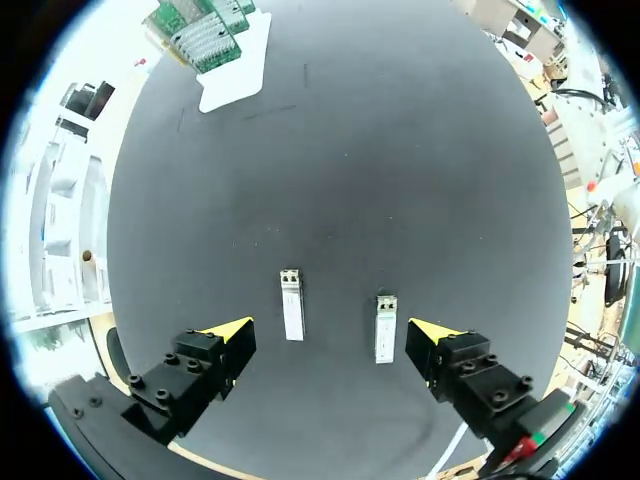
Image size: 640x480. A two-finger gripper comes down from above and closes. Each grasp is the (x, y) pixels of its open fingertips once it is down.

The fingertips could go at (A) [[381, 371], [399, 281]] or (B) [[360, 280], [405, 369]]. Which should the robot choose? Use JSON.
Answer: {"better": "A", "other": "slips"}

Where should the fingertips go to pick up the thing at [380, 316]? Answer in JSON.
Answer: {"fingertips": [[361, 331], [407, 328]]}

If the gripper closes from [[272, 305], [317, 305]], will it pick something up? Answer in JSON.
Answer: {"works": true}

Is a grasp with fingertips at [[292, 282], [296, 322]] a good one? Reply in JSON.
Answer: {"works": false, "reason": "too_narrow"}

